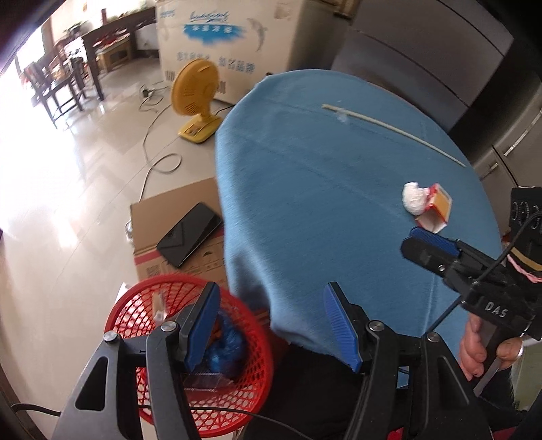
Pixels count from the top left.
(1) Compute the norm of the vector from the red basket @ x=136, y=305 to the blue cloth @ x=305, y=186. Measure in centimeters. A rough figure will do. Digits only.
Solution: 29
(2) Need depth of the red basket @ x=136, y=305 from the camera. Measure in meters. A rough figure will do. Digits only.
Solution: 0.24
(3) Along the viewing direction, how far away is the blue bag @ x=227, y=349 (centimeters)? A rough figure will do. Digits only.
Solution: 27
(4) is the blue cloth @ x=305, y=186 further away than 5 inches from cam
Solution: Yep.
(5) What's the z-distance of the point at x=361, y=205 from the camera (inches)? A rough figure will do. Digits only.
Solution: 11
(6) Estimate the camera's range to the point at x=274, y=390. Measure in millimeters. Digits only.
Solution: 243
